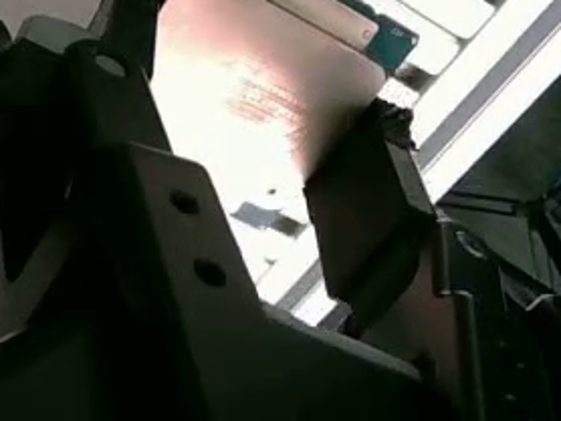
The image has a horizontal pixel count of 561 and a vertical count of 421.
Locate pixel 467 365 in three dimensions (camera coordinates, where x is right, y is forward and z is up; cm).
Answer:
(2.0, 9.3, -1.7)

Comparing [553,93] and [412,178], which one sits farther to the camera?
[553,93]

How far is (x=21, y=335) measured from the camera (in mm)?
74

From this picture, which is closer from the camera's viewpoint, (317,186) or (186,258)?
(186,258)

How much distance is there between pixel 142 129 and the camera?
0.318ft

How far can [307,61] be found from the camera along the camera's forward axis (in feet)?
0.471

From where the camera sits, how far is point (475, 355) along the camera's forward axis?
0.094 metres

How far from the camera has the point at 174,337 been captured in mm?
71

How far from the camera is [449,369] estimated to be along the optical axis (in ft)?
0.311

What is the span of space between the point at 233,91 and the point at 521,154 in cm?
129.6

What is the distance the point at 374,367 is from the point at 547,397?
20 millimetres

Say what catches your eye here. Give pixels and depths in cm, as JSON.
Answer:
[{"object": "cpu", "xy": [261, 109], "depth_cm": 14.6}]

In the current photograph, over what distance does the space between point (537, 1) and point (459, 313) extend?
20.2 cm

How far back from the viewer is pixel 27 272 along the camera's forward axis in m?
0.097

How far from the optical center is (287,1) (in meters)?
0.134

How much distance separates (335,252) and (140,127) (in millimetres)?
56

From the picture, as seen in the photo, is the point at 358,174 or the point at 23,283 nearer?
the point at 23,283

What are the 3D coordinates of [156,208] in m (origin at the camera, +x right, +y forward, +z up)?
(-0.013, 0.082, 0.000)
